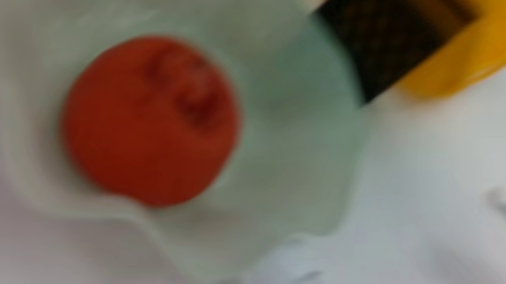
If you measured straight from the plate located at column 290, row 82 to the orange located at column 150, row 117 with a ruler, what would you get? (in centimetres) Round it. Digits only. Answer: 12
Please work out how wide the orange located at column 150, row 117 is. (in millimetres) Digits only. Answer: 82
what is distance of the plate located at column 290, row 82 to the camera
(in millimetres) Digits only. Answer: 349
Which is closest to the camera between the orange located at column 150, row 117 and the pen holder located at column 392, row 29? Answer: orange
